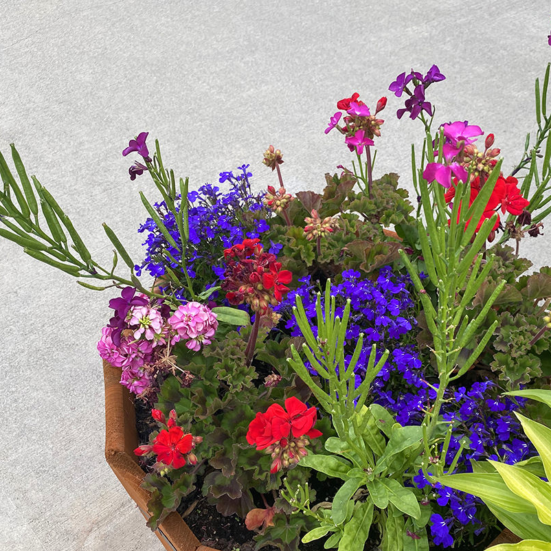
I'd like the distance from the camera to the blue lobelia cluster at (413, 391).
1.038 m from the camera.
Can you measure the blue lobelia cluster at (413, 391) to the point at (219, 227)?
Around 0.281 m.
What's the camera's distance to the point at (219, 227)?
Somewhere near 1.106 m.
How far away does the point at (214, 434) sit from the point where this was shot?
Maybe 0.981 m.
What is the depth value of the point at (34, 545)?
It's about 1.290 m away.
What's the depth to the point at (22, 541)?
Its depth is about 1.295 m.
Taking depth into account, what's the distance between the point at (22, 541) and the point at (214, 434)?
Estimated: 0.444 m.
